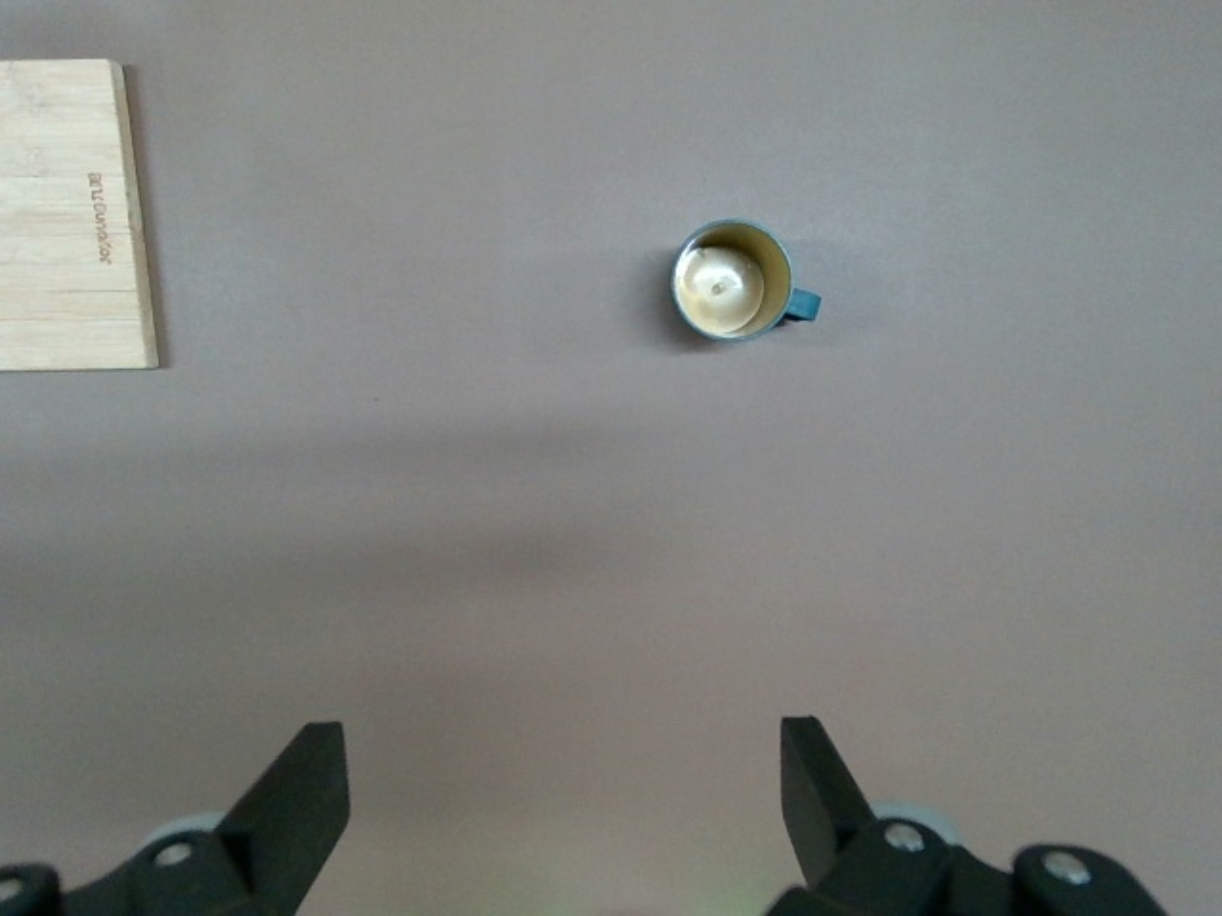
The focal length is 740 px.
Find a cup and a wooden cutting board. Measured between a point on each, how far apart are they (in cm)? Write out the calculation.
Cup: pixel (732, 277), depth: about 59.2 cm
Wooden cutting board: pixel (73, 271), depth: about 59.3 cm
Offset across the image: about 53.3 cm
Depth offset = 59.3 - 59.2 = 0.1 cm
Distance = sqrt(offset across the image^2 + depth offset^2) = sqrt(53.3^2 + 0.1^2) = 53.3 cm
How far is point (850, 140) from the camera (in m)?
0.570
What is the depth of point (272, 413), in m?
0.629
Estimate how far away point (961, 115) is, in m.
0.563
